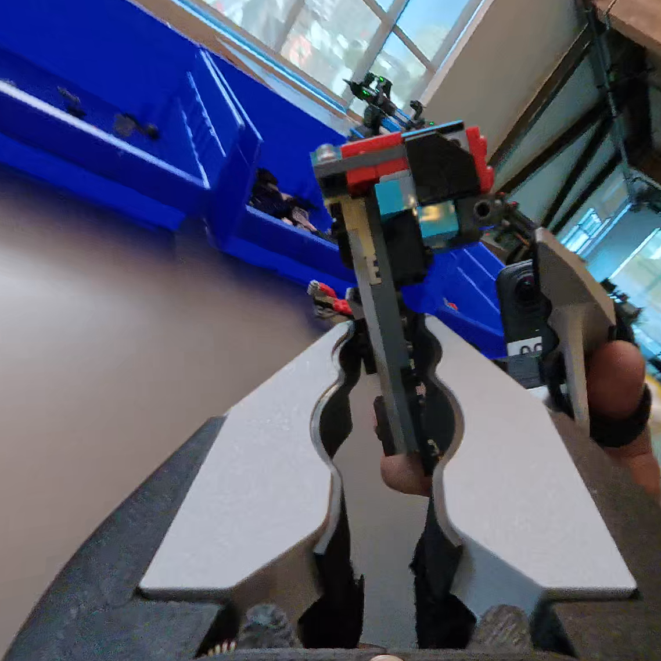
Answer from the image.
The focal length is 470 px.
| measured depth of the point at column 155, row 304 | 31.9 cm |
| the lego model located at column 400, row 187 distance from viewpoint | 12.1 cm |
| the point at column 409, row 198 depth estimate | 12.1 cm |
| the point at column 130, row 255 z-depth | 34.9 cm |
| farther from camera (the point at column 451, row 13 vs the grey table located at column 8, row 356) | the point at column 451, row 13 |
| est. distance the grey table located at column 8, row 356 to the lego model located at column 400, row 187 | 19.9 cm |
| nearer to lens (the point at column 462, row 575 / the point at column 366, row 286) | the point at column 462, row 575 |
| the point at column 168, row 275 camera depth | 35.7 cm |
